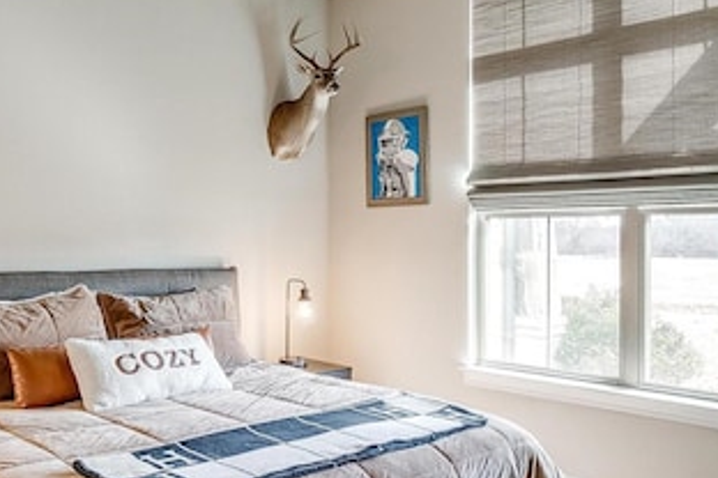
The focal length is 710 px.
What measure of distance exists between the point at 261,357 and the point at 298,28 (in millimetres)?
2145

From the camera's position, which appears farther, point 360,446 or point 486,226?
point 486,226

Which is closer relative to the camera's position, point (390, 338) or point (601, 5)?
point (601, 5)

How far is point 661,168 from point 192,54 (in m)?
2.58

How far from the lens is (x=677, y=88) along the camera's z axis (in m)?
3.37

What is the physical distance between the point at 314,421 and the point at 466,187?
207cm

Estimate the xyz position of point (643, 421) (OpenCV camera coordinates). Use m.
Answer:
(1.33, 0.87, 3.50)

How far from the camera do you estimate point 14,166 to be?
3.39m

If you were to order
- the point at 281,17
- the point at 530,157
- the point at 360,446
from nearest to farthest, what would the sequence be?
the point at 360,446 < the point at 530,157 < the point at 281,17

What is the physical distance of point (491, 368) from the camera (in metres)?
4.09

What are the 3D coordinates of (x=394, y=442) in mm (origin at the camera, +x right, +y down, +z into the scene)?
(103, 623, 2198)

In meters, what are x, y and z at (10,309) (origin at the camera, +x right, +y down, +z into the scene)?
(-1.47, 0.30, 2.89)

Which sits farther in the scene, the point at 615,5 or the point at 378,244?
the point at 378,244

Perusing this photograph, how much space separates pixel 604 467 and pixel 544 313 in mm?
832

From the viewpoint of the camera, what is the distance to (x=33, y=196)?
136 inches

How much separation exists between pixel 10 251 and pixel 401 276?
2245 mm

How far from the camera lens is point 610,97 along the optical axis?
11.7 ft

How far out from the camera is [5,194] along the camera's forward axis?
335 centimetres

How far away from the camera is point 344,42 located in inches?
188

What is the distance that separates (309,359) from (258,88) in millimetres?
1776

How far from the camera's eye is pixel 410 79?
439cm

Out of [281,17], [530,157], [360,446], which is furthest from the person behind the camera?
[281,17]

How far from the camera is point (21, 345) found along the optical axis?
9.15ft
